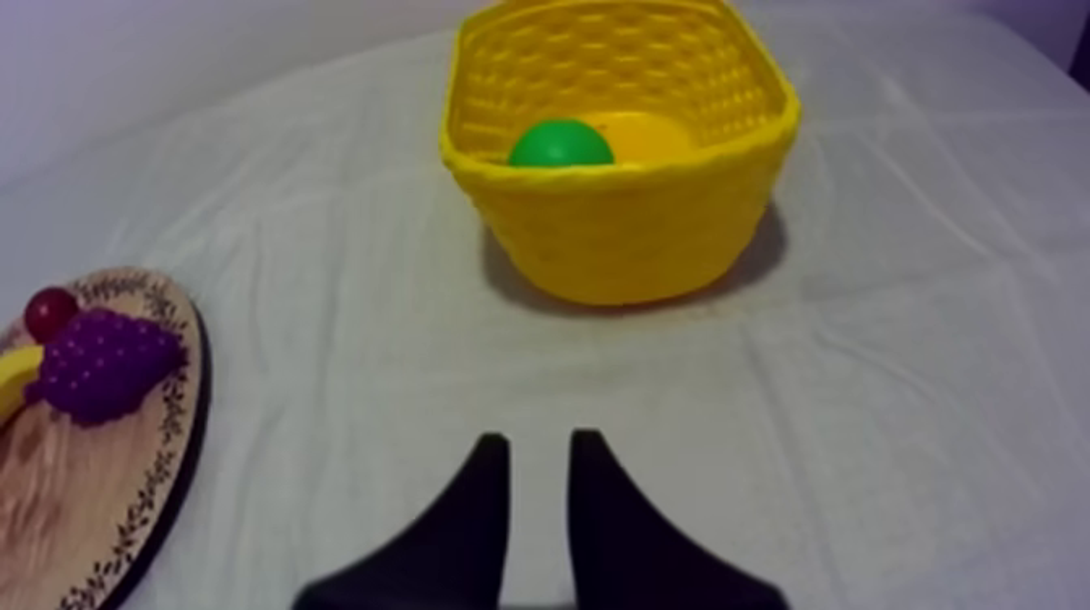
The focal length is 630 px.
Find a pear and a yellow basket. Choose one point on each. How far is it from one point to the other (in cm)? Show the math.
Pear: pixel (562, 145), depth ≈ 33.9 cm
Yellow basket: pixel (625, 229), depth ≈ 28.3 cm
Offset in the image plane ≈ 6.1 cm
Depth offset = 33.9 - 28.3 = 5.6 cm
Straight-line distance = √(offset in the image plane² + depth offset²) = √(6.1² + 5.6²) = 8.3 cm
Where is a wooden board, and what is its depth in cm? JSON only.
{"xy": [98, 489], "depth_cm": 28.3}
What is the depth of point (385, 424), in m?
0.31
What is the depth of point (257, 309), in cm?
36.9
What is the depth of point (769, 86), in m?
0.32
